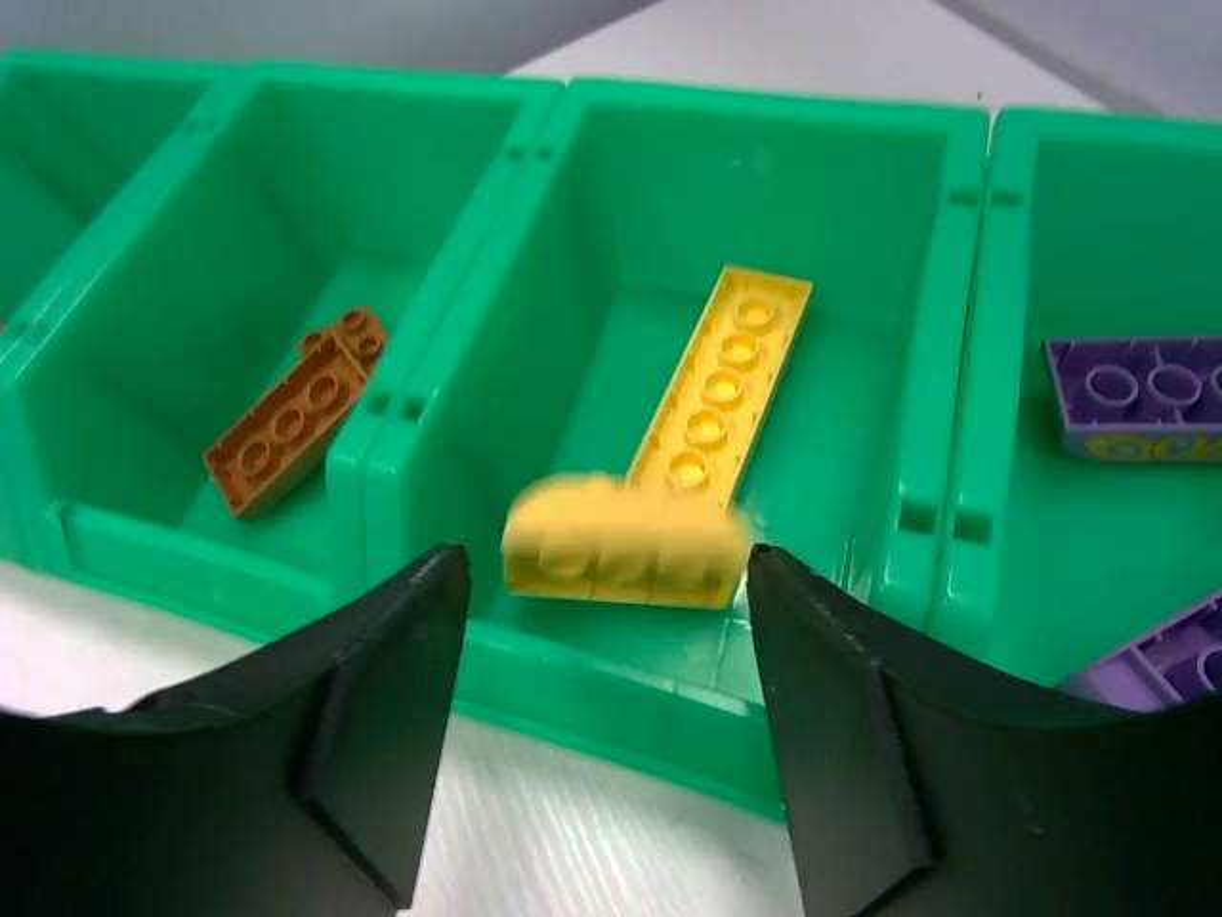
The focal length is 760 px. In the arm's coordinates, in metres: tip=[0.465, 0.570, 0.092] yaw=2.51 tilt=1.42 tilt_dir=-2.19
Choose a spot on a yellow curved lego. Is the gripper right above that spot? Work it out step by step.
Yellow curved lego: pixel (600, 539)
Where the gripper would land: (637, 664)
Error right in the image ≈ -0.006 m
Error up in the image ≈ 0.020 m
Image right, in the arm's axes = (cos(yaw), sin(yaw)) = (cos(2.51), sin(2.51)) = (-0.807, 0.590)
Image up, in the arm's axes = (-sin(yaw), cos(yaw)) = (-0.590, -0.807)
Move = error right * image right + error up * image up = -0.006 * (-0.807, 0.590) + 0.020 * (-0.590, -0.807) = (-0.007, -0.020) m
New position = tip + move = (0.465, 0.570) + (-0.007, -0.020) = (0.458, 0.550) m
Length of the move = sqrt((-0.007)^2 + (-0.020)^2) = 0.021 m
Lined up (within 0.02 m)? 0.021 >= 0.02, so no
